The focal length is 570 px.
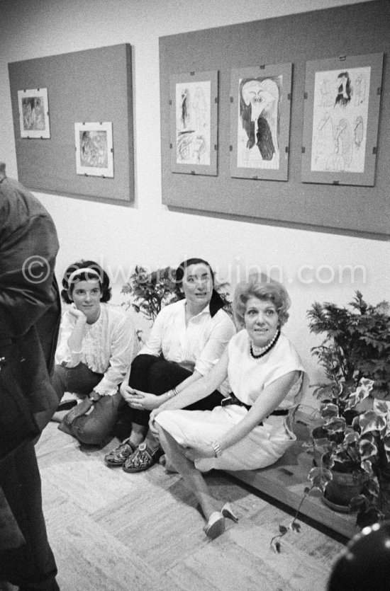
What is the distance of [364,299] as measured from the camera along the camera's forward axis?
124 inches

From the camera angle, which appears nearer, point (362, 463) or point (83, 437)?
point (362, 463)

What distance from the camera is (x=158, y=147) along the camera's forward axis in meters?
4.06

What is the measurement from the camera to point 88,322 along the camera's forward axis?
346 centimetres

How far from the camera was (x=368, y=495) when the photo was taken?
2207mm

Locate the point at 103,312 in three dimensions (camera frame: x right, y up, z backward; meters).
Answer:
(-0.56, -0.10, -3.47)

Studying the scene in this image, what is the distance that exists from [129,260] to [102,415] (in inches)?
62.8

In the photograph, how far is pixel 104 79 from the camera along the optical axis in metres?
4.29

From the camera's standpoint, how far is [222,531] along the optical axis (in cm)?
250

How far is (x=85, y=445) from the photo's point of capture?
3.30m

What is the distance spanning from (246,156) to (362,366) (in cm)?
152

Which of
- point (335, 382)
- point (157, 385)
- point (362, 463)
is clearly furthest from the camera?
point (157, 385)

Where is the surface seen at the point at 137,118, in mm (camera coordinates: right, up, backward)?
(-421, 1291, -4160)

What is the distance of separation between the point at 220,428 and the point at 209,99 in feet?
6.73

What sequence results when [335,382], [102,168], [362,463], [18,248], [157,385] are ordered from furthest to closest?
[102,168] > [157,385] > [335,382] > [362,463] > [18,248]

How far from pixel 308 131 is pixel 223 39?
837mm

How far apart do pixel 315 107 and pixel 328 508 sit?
2016 millimetres

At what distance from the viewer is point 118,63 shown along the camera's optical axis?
13.5 ft

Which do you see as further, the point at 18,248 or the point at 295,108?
the point at 295,108

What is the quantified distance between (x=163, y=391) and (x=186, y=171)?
60.8 inches

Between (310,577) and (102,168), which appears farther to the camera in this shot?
(102,168)

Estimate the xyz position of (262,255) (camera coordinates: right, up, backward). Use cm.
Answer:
(42, 25, -356)

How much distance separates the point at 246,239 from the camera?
3631mm
